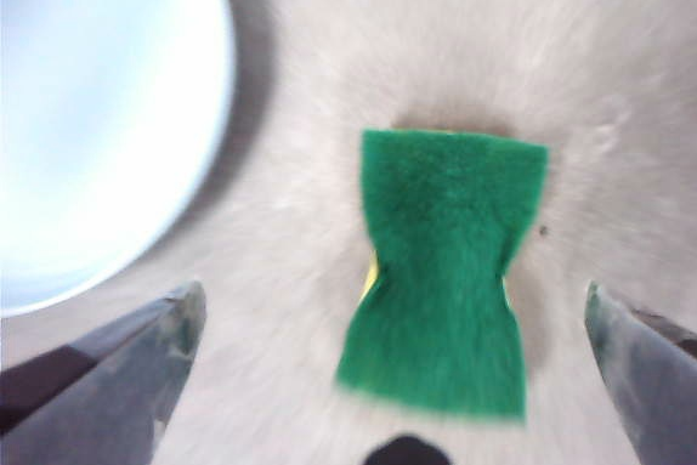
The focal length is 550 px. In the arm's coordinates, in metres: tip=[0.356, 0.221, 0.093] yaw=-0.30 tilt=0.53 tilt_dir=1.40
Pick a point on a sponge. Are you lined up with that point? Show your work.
Sponge: at (452, 198)
Where the gripper would land: (411, 288)
Offset right in the picture ≈ 0.014 m
Offset up in the picture ≈ 0.032 m
Picture right, in the arm's axes = (cos(yaw), sin(yaw)) = (cos(-0.30), sin(-0.30)) = (0.955, -0.296)
Picture up, in the arm's axes = (-sin(yaw), cos(yaw)) = (0.296, 0.955)
Move = offset right × picture right + offset up × picture up = 0.014 × (0.955, -0.296) + 0.032 × (0.296, 0.955) = (0.023, 0.026) m
Goal = tip + move = (0.356, 0.221) + (0.023, 0.026) = (0.379, 0.247) m
Distance to move = √(0.023² + 0.026²) = 0.035 m
Lined up (within 0.02 m)? 0.035 ≥ 0.02, so no
